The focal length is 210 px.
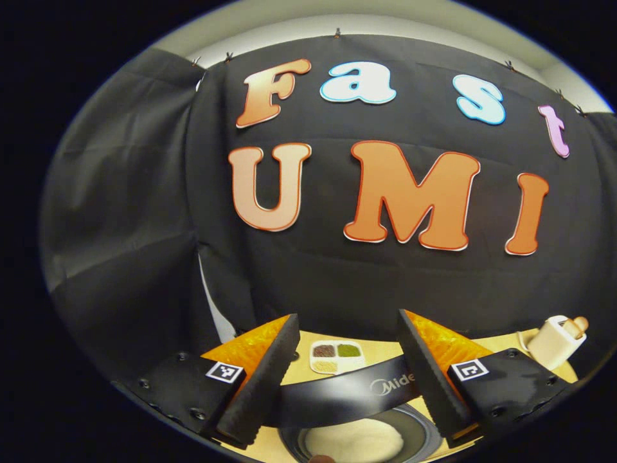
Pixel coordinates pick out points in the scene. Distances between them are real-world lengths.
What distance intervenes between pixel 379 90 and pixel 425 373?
66.4cm

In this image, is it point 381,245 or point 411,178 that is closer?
point 411,178

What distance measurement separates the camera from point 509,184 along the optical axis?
35.0cm

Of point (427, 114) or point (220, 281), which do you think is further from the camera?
point (220, 281)

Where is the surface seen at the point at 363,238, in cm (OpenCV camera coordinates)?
(14.3, 2.0, 52.2)

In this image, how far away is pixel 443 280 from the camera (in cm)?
47.3

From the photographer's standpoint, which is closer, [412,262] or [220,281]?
[412,262]

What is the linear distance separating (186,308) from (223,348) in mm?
807

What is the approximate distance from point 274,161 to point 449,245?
1.839ft

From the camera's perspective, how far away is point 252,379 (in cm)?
6.7

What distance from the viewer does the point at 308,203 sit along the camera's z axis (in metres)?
0.560

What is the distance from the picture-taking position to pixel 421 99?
1.295 feet

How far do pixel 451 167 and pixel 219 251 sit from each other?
85.0 cm

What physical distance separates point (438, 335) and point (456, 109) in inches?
24.77

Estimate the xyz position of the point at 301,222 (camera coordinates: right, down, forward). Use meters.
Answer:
(-0.022, -0.028, 0.583)

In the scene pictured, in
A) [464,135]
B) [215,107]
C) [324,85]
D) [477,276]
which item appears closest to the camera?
[464,135]

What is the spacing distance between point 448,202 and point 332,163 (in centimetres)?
32.3

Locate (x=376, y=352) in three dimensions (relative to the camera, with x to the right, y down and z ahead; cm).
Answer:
(18.9, 41.7, 49.8)

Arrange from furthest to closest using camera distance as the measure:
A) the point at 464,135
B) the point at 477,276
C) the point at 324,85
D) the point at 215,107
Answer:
the point at 215,107 > the point at 324,85 > the point at 477,276 > the point at 464,135

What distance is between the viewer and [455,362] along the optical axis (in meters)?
0.059

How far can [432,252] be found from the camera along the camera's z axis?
47.0 cm

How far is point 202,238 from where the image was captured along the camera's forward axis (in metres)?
0.763

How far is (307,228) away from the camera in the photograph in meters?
0.580
